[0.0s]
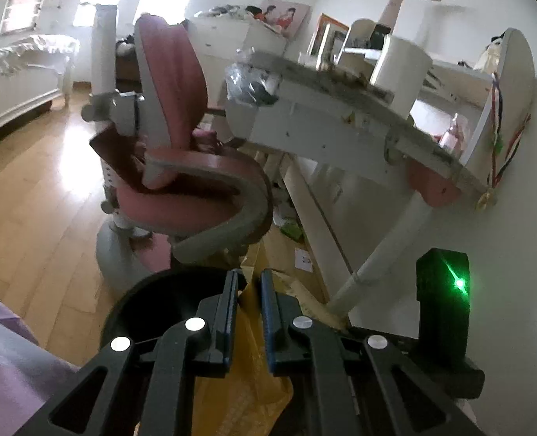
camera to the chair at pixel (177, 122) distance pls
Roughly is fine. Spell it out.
Fifteen inches.
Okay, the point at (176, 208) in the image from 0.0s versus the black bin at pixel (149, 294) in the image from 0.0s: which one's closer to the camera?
The black bin at pixel (149, 294) in the image from 0.0s.
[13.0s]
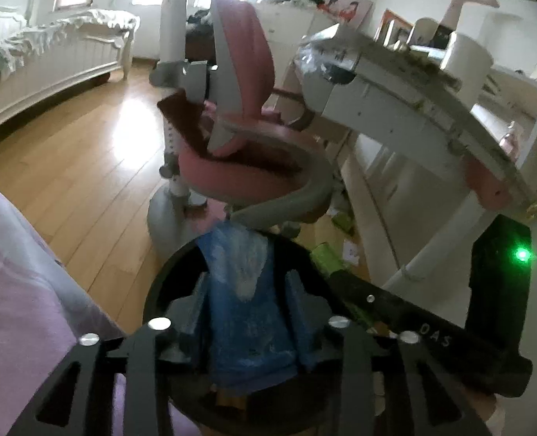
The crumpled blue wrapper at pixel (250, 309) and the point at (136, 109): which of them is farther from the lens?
The point at (136, 109).
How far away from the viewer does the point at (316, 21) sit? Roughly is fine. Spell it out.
Fifty-eight inches.
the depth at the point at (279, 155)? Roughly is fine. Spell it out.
Twenty-two inches.
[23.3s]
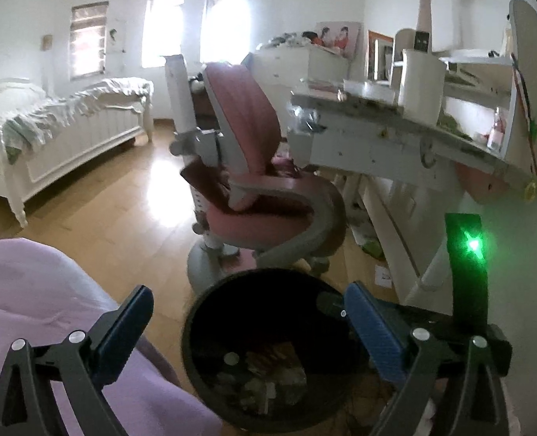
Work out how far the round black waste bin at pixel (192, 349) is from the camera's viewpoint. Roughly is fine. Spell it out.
Eleven inches.
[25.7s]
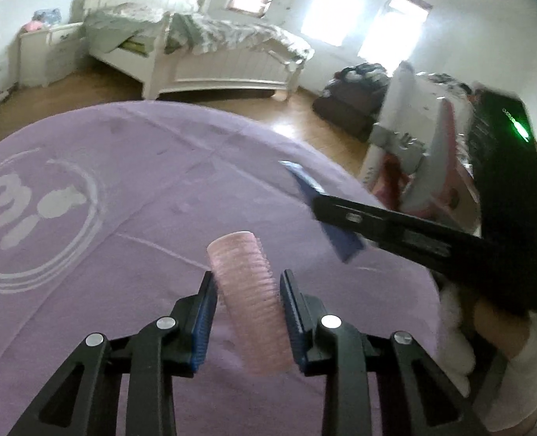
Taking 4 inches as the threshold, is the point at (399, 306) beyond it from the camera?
Yep.
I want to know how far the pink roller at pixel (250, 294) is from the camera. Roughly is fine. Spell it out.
Four inches.
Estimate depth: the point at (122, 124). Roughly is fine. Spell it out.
Nine inches.
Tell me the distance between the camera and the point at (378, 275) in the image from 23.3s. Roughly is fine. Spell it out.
Forty-three inches.
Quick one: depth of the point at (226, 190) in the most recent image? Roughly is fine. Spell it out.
Nine inches.
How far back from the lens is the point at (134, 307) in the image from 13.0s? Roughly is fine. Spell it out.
Twenty-four inches.
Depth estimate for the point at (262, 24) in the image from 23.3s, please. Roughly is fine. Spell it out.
Ninety-two inches.
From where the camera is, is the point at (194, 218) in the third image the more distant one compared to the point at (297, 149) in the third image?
Yep.
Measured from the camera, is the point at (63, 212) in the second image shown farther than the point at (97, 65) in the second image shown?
Nope.
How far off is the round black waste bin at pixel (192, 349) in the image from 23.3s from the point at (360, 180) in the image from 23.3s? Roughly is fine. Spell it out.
Fifty-three inches.
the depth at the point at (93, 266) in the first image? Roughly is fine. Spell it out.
Twenty-eight inches.
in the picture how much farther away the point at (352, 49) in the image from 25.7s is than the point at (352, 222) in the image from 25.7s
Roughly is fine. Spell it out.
One hundred inches.
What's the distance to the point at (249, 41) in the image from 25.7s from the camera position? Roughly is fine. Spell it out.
Sixty inches.
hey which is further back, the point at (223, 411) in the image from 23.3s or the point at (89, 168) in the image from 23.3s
The point at (89, 168) in the image from 23.3s.
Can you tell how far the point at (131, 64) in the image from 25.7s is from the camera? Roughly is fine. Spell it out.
Forty-nine inches.
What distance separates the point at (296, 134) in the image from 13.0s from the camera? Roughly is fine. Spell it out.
Sixteen inches.
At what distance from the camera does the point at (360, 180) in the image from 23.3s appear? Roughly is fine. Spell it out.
Fifty-five inches.
